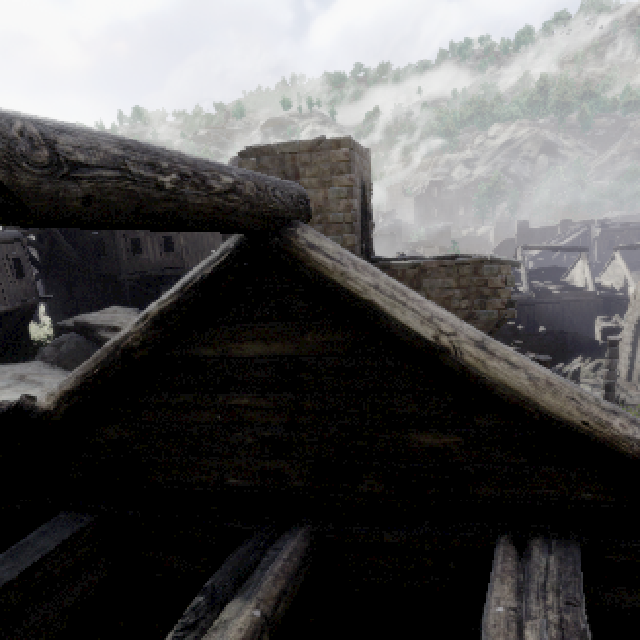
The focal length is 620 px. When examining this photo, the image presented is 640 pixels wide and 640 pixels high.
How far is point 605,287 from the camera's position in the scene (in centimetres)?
5019

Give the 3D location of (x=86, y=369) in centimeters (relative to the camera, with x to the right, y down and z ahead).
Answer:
(-211, 47, 563)

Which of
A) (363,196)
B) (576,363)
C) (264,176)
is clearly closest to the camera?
(264,176)

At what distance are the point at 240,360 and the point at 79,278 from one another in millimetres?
34683

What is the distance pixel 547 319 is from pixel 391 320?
4460 centimetres

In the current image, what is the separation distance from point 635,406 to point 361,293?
3028 centimetres

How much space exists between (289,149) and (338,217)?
299 cm

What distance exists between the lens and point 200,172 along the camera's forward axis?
3.85 m

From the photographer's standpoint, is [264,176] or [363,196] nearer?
[264,176]

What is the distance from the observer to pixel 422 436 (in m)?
5.03

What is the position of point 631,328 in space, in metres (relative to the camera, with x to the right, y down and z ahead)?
(17.17, 0.71, 35.31)

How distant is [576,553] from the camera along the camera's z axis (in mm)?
4406

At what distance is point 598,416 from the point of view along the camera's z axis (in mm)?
4526

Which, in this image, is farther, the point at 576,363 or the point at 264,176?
the point at 576,363

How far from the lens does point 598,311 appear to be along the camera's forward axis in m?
46.0

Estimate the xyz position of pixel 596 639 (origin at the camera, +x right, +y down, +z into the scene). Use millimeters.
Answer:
(2335, 2683, 4894)

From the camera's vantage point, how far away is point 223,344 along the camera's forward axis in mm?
5415

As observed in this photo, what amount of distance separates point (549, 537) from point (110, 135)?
4055 millimetres

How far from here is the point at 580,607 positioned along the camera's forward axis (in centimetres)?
372

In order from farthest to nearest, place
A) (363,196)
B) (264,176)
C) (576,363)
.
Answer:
1. (576,363)
2. (363,196)
3. (264,176)

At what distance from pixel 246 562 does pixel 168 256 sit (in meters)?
34.9

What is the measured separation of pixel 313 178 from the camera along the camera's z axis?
24484 mm
